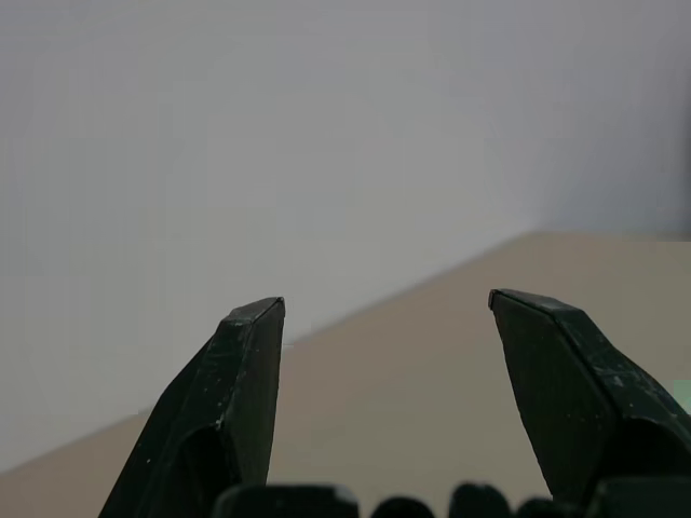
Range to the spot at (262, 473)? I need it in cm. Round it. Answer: That's 8cm.
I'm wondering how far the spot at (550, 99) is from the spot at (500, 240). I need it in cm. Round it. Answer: It comes to 29cm.
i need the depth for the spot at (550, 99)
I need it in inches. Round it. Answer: The spot at (550, 99) sits about 32in away.
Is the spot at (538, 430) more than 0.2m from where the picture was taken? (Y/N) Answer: N
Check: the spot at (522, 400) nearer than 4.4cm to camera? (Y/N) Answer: N
